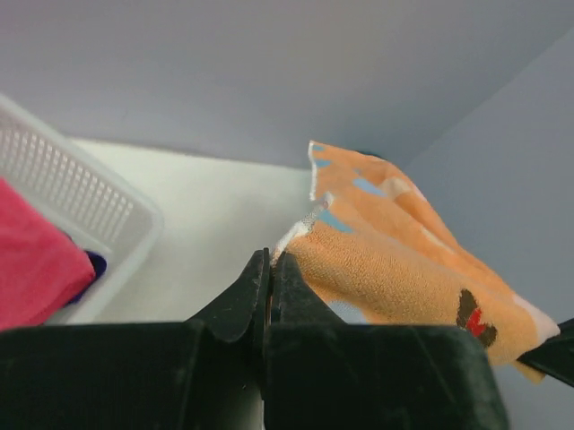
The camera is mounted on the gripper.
<question>Which one's nearer, point [404, 81] or point [56, 232]?</question>
<answer>point [56, 232]</answer>
<question>Say the depth of point [142, 415]. Answer in centimetres. Digits only.</question>
<answer>2.9</answer>
<question>So how far away from us is point [227, 99] in this picture, in centimetres? Digits only.</question>
<answer>55.9</answer>
<question>Give me the range from the camera to point [490, 265]. Answer in centimetres. Digits only.</question>
<answer>73.5</answer>
<question>How much is the distance from point [459, 150] to point [490, 265], in centimetres? Digits only.</question>
<answer>26.4</answer>
